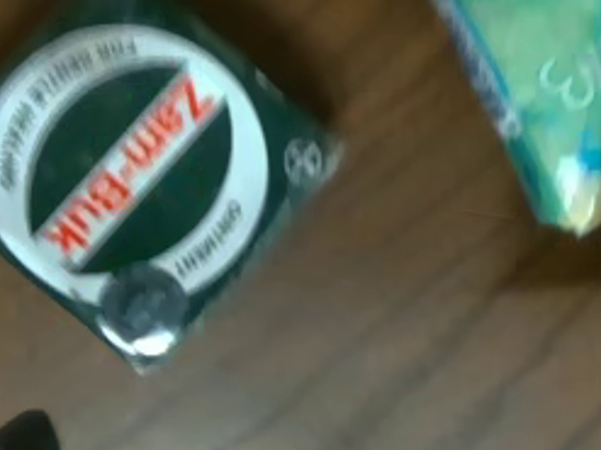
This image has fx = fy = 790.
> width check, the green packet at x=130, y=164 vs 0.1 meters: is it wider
no
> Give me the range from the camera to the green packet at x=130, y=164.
The camera is 0.157 meters from the green packet at x=130, y=164.
